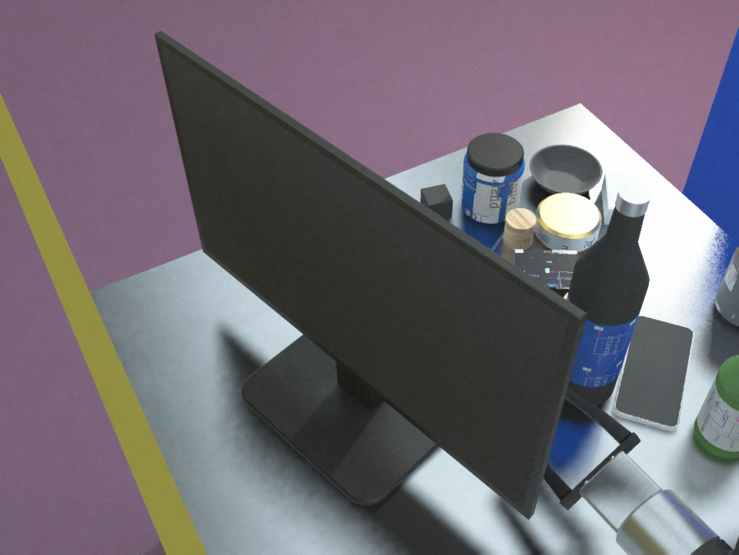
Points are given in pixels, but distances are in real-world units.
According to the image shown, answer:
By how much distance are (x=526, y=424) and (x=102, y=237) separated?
5.404ft

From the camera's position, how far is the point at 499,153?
1.174m

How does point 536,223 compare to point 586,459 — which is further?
point 536,223

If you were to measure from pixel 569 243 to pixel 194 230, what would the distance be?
4.093 feet

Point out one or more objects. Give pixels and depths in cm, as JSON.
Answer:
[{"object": "cube", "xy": [438, 200], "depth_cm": 121.4}, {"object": "bowl", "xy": [566, 169], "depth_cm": 129.5}]

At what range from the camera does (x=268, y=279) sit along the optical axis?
100.4 cm

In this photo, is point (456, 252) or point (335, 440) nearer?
point (456, 252)

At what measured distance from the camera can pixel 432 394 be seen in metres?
0.869

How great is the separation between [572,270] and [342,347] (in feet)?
1.134

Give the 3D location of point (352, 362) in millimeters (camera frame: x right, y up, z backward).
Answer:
(-18, -90, -964)

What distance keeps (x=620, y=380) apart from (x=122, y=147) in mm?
1731

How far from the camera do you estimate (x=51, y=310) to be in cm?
205.8

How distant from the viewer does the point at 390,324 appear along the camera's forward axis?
2.789 ft

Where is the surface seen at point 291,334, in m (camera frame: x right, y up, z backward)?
(-0.096, -0.070, -1.113)

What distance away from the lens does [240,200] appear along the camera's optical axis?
94.0cm

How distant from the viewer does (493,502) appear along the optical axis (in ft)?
3.156

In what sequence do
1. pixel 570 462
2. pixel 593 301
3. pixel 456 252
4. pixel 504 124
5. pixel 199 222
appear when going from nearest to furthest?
pixel 456 252
pixel 593 301
pixel 570 462
pixel 199 222
pixel 504 124

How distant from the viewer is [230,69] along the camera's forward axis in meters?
2.642
